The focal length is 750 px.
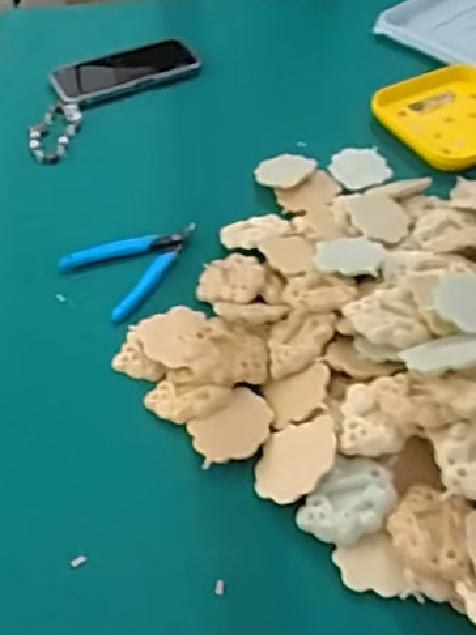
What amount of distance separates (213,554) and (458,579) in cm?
15.3

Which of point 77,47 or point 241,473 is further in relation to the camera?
point 77,47

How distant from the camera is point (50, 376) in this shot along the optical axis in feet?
1.94

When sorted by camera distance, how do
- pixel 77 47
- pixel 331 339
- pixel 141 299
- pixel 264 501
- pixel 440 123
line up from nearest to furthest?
pixel 264 501, pixel 331 339, pixel 141 299, pixel 440 123, pixel 77 47

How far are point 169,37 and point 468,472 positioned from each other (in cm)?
68.9

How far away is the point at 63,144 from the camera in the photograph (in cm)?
80.9

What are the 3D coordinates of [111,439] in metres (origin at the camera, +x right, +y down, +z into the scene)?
(-0.093, 0.091, 0.554)

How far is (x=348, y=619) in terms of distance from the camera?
0.45 meters

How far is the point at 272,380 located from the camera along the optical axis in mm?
563

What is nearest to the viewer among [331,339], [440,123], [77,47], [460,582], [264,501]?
[460,582]

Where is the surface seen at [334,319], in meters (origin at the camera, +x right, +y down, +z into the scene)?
(0.072, 0.002, 0.564)

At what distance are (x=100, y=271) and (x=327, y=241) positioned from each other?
0.20m

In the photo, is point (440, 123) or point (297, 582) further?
point (440, 123)

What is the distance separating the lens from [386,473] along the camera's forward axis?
19.17 inches

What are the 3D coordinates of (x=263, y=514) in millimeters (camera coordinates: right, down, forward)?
(17, 133, 501)

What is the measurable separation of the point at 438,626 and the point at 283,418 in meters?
0.17

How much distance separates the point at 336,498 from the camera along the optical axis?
491 mm

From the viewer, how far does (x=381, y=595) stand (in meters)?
0.46

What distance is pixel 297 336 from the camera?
566 millimetres

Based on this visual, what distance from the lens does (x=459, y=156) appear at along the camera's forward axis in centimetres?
75.6

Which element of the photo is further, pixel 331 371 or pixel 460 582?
pixel 331 371

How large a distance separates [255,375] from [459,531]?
187 millimetres

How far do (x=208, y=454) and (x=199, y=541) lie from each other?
6.2cm
